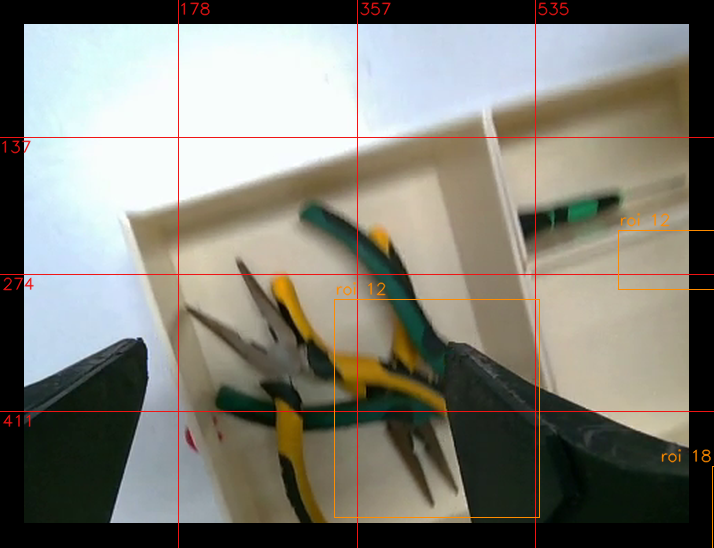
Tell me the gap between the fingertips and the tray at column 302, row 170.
11.8 cm.
